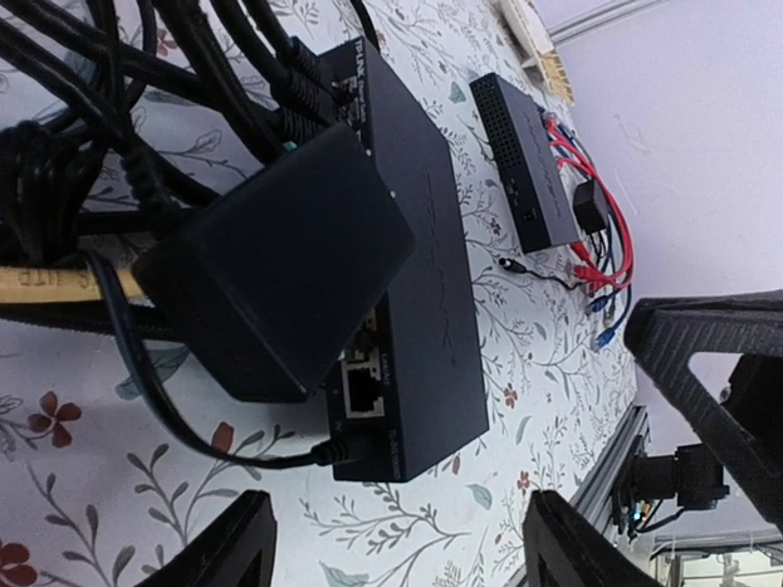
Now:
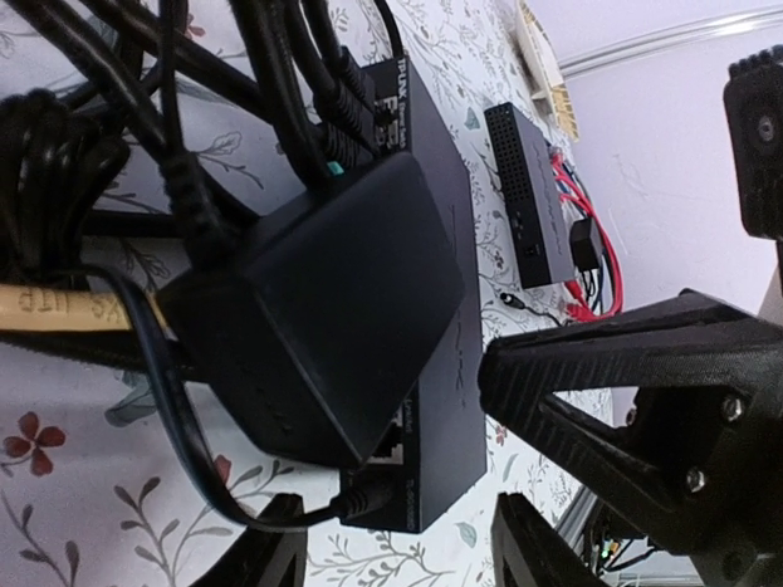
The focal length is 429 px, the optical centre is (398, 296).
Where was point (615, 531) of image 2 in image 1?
[645, 492]
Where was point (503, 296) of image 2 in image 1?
[502, 261]
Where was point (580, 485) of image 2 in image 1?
[605, 447]
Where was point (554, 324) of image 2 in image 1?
[565, 288]
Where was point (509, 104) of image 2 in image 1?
[493, 75]
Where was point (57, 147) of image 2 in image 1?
[43, 164]
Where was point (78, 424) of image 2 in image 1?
[92, 399]
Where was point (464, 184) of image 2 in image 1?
[441, 153]
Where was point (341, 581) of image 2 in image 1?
[350, 541]
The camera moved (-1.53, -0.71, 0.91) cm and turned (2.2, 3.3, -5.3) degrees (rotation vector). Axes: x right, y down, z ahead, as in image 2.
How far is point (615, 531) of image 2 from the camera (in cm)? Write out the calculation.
In image 1: (645, 492)
Lens distortion: too large to triangulate
Depth by eye ≈ 46.7 cm
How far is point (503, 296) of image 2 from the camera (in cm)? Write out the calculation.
In image 1: (502, 261)
Lens distortion: small
Without the rotation = (502, 261) rotated by (-2.2, -3.3, 5.3) degrees = (478, 286)
Parallax in x = 478 − 503 = -25 px
Pixels from centre = 478 − 398 = 80 px
Depth = (focal length × move right − pixels from centre × move ahead) ÷ parallax = (429 × (-1.53) − 80 × 0.91) ÷ (-25) = (-656.37 − 72.8) ÷ (-25) = -729.17 ÷ (-25) = 29.2 cm
